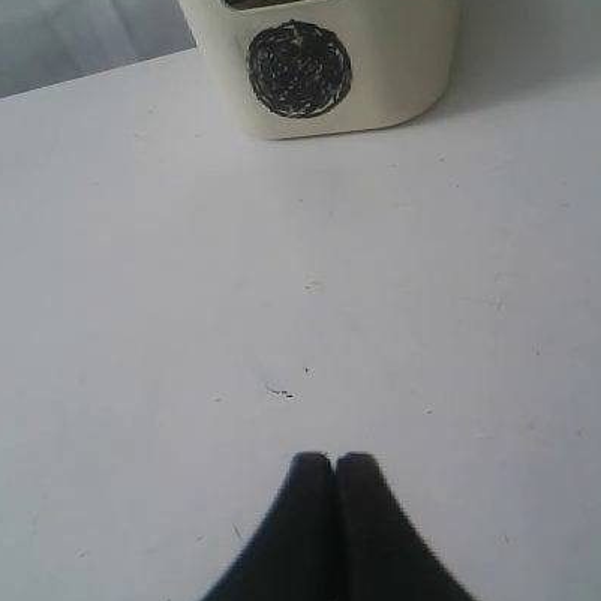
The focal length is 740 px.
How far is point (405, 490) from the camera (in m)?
0.273
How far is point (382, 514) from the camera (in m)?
0.094
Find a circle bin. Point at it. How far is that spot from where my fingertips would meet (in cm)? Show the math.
Where the fingertips would meet: pixel (334, 506), depth: about 12.0 cm
Circle bin: pixel (312, 59), depth: about 45.1 cm
Ahead = object depth - fingertip depth = 45.1 - 12.0 = 33.1 cm
Right of the fingertips: about -0.9 cm
Down from the fingertips: about -18.5 cm
Distance = sqrt(ahead^2 + right^2 + down^2) = sqrt(33.1^2 + (-0.9)^2 + (-18.5)^2) = 37.9 cm
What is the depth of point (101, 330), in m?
0.393
